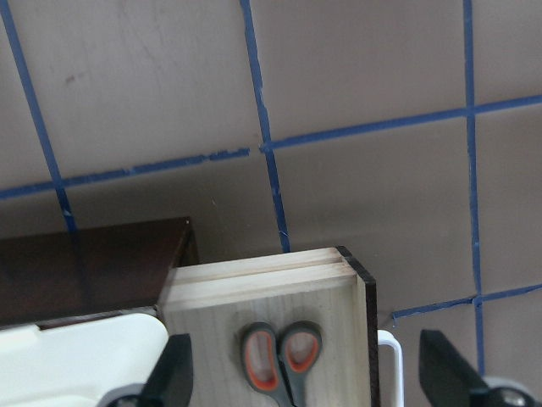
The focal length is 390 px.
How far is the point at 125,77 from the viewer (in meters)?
0.418

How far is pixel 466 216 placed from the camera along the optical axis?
0.488 metres

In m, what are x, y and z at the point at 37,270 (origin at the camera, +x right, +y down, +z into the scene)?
(-0.204, 0.057, 0.340)

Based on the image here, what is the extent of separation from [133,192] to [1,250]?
145 mm

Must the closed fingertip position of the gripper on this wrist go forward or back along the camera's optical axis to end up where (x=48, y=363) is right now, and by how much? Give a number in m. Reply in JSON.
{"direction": "forward", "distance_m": 0.062}

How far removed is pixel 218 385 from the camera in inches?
14.86

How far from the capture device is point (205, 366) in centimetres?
37.0

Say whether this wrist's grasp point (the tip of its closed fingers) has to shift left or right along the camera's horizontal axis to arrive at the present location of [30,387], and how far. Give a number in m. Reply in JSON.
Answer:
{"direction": "left", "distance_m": 0.141}

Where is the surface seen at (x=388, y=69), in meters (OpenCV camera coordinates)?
(0.128, -0.150, 0.437)

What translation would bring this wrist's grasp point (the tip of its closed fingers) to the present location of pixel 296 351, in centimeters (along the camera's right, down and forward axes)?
(1.0, 8.4, 22.0)

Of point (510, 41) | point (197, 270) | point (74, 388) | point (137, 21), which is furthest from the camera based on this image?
point (510, 41)

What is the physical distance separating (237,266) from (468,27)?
363 millimetres

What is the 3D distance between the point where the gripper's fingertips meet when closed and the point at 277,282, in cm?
16.8

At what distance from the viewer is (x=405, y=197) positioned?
1.560ft

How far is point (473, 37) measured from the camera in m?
0.436

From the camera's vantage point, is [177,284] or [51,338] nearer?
[51,338]

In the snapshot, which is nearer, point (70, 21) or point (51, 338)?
point (51, 338)

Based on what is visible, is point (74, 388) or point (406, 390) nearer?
point (74, 388)

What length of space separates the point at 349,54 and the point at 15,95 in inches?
14.13

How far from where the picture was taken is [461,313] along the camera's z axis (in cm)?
52.2

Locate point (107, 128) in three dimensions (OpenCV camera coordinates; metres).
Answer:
(-0.181, -0.084, 0.429)

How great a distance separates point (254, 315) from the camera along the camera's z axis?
364 millimetres

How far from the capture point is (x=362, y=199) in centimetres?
47.2

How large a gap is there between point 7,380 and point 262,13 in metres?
0.382

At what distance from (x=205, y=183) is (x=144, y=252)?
4.86 inches

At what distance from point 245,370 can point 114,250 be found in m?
0.167

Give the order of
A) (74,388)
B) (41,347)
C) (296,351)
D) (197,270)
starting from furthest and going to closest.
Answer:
(296,351) > (197,270) > (41,347) > (74,388)
